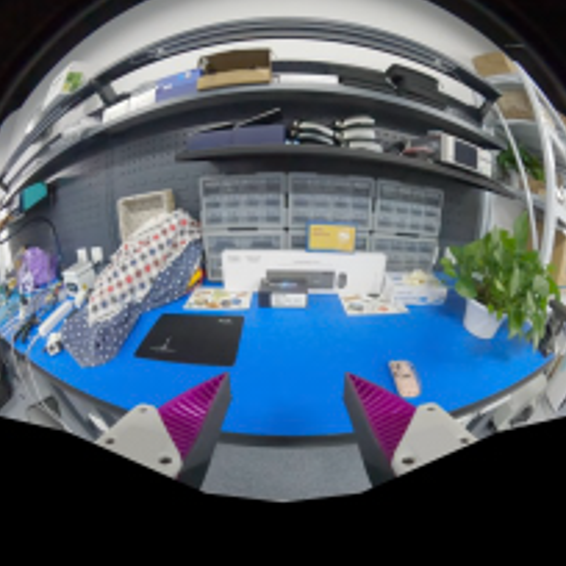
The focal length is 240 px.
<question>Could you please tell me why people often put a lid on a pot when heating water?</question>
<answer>To make it boil faster</answer>
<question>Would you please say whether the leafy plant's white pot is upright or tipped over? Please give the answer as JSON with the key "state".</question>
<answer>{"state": "upright"}</answer>
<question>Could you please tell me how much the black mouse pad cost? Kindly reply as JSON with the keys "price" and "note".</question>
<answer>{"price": null, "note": "Sorry, the price can't be told from the photo."}</answer>
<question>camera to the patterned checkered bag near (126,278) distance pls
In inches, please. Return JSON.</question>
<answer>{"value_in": 24.3}</answer>
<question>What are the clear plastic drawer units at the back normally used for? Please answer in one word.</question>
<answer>Storage</answer>
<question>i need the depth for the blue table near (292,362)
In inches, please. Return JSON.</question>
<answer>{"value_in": 20.0}</answer>
